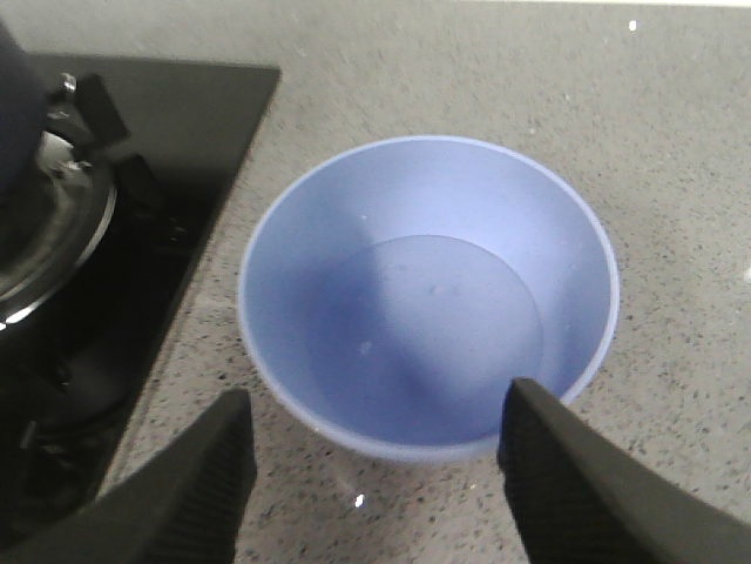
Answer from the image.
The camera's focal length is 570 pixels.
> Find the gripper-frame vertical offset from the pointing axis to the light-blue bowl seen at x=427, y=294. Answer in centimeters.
4.3 cm down
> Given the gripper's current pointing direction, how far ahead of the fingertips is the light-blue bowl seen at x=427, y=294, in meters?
about 0.170 m
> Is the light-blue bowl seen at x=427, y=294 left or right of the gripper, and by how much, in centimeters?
2.6 cm to the right
